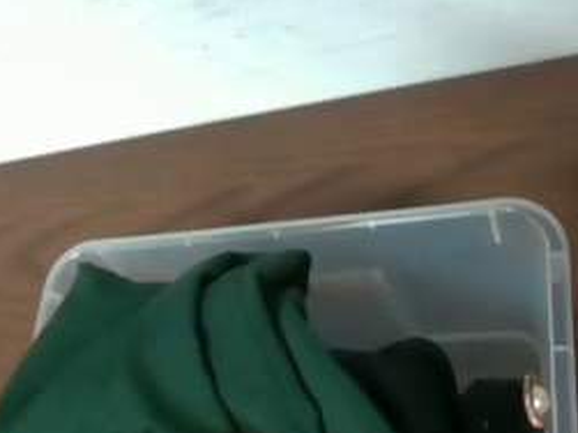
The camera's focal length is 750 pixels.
From the camera, how far is pixel [226, 54] in inches? Leave out the unit. 21.7
So how far away from us is pixel [293, 355] in this picture in inches? Leave out the unit. 12.5
From pixel [443, 222], how far is pixel [157, 70] in inches? Leave out the unit. 11.4
What depth would a depth sensor at the camera report for pixel [443, 178] in inches? Leave out the unit. 20.3
Can you tell how far pixel [157, 70] is from the camera in inches? Leave out the unit. 22.5
How far away does pixel [443, 222] sit from the point where this was shot in inches? Leave out the unit. 14.4
From the camera, how far is pixel [263, 192] in inches? Leave out the unit. 22.3
Not the pixel distance, the real one: how far is pixel [443, 178] from pixel [256, 40] in inches? Leave out the unit. 6.3
